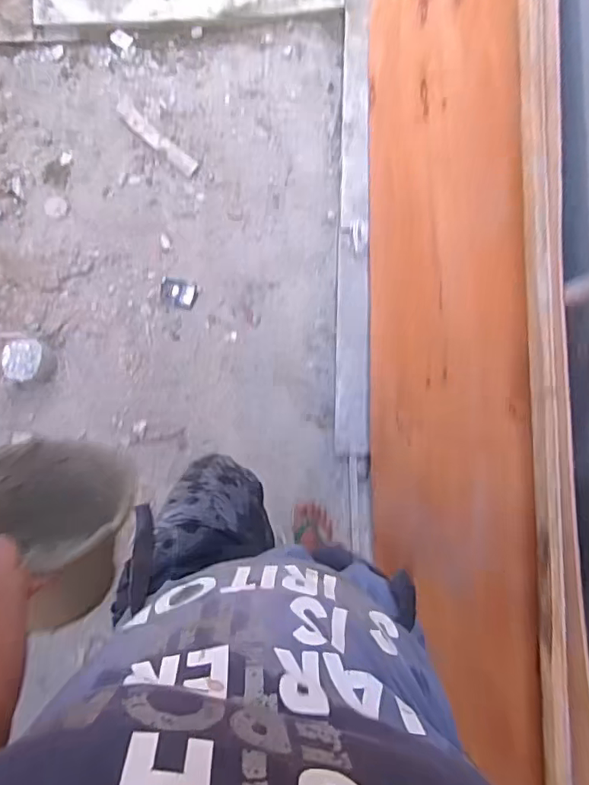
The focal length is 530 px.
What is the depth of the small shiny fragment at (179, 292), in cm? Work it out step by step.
Edges: (160, 290), (198, 297)
Physical size ≈ 10.9 cm
Size in the image = sqrt((198 - 160)^2 + (297 - 290)^2) = 39 px
Depth = focal length * physical size / size in the image = 530 * 10.9 / 39 = 148.1 cm
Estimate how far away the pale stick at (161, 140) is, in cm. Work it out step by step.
Edges: (117, 103), (194, 174)
Physical size ≈ 30.9 cm
Size in the image = sqrt((194 - 117)^2 + (174 - 103)^2) = 105 px
Depth = focal length * physical size / size in the image = 530 * 30.9 / 105 = 156.0 cm
